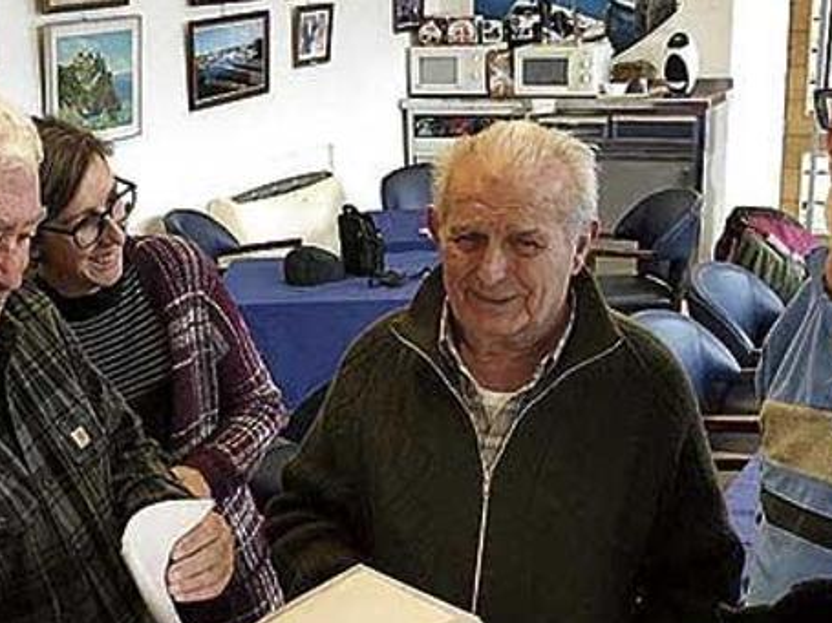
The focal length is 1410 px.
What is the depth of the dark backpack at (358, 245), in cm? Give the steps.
Edge pixels: (350, 204), (360, 277)
Real span ≈ 24.8 cm
Span in pixels = sqrt((360 - 350)^2 + (277 - 204)^2) = 74 px
Depth = focal length * real span / span in pixels = 1410 * 24.8 / 74 = 472.5 cm
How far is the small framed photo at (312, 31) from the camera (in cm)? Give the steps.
Edge pixels: (312, 4), (312, 65)
Real span ≈ 27.8 cm
Span in pixels = 65 - 4 = 61 px
Depth = focal length * real span / span in pixels = 1410 * 27.8 / 61 = 642.6 cm
